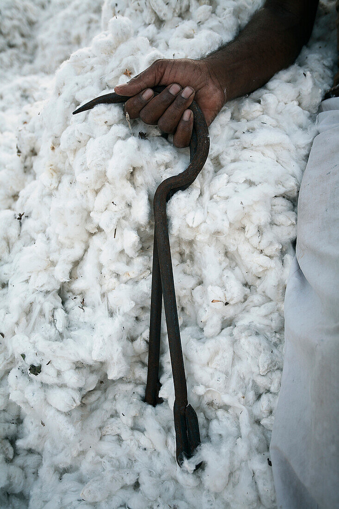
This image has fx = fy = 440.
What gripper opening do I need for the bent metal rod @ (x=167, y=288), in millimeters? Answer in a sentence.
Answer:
To fit around the bent metal rod @ (x=167, y=288), the fingers should spread 23 millimeters.
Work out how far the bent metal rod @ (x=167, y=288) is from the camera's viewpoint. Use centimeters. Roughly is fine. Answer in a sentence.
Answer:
Measured from the camera, the bent metal rod @ (x=167, y=288) is 45 centimeters away.
